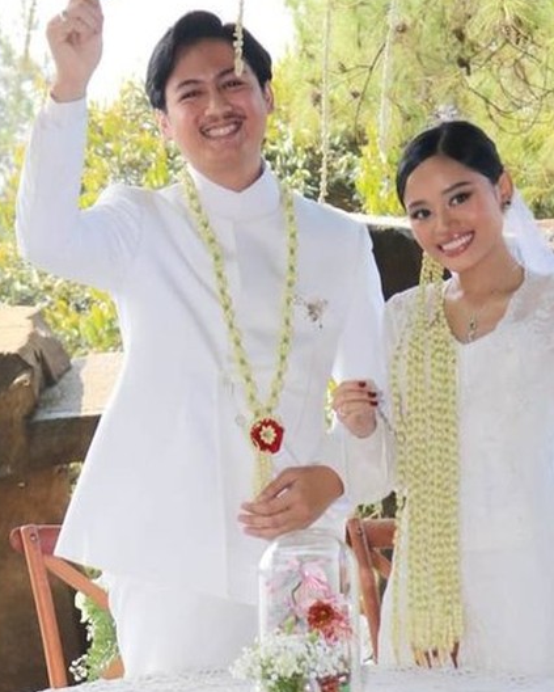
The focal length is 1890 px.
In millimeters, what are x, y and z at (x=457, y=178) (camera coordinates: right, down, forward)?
(294, -271, 3067)

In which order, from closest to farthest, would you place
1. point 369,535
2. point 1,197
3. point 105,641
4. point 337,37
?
point 369,535 < point 105,641 < point 337,37 < point 1,197

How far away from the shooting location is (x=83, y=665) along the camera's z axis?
692cm

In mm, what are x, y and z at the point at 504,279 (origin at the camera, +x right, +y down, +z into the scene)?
(381, -111, 3157)

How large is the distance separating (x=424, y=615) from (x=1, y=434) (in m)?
3.88

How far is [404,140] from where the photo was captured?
8.02m

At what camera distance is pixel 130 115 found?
1338 centimetres

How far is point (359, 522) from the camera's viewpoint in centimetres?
410

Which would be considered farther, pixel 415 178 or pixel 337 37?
pixel 337 37

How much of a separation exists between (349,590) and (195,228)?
2.48 feet

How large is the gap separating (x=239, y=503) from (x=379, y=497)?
1.01 ft

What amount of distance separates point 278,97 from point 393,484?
6.33 meters

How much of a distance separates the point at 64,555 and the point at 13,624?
4030mm

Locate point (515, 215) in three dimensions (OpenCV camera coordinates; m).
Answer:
(0.43, -0.23, 3.37)

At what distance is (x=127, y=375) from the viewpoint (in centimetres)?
309

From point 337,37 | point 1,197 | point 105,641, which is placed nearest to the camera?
point 105,641

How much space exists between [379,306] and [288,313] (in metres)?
0.21

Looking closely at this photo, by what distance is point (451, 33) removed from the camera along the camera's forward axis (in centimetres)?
770

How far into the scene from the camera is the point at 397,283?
272 inches

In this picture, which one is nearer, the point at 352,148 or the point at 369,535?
the point at 369,535

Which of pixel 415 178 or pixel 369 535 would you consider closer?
pixel 415 178

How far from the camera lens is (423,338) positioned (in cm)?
312

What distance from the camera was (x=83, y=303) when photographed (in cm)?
1297
